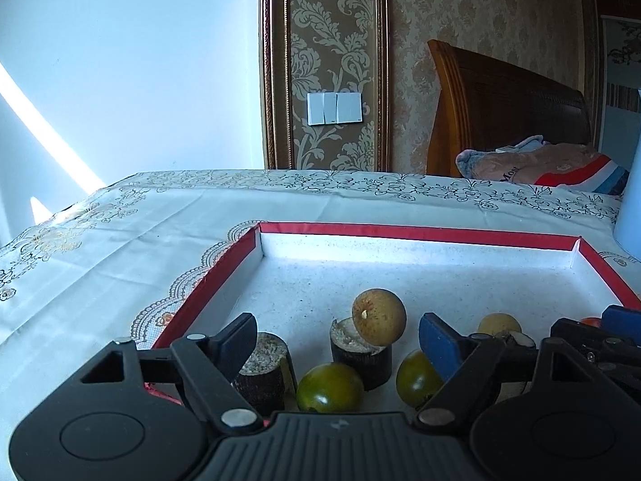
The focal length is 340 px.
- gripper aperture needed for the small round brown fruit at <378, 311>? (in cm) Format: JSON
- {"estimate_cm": 2.6}
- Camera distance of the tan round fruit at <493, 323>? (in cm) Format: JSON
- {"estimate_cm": 18.7}
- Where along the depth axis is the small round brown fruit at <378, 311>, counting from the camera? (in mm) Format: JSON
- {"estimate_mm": 162}
